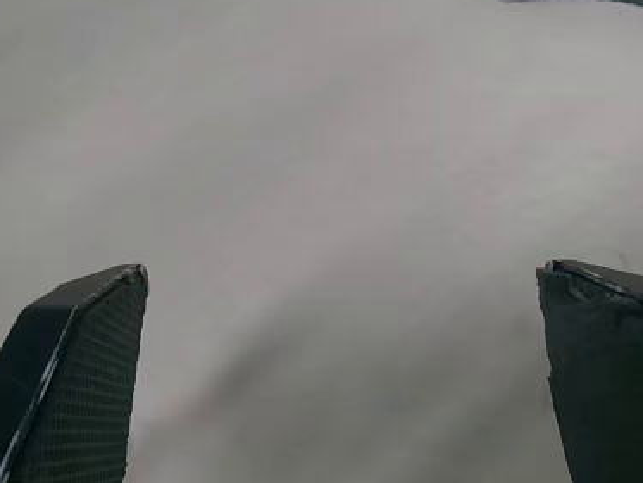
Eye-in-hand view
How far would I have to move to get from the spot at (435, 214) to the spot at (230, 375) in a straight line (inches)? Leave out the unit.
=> 2.4
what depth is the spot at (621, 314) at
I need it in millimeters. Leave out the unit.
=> 79
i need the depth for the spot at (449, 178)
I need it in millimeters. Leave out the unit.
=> 169
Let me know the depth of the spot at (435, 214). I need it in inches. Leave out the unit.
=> 6.4
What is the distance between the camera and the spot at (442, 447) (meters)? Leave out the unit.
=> 0.127
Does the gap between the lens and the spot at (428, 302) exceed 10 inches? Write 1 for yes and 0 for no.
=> 0
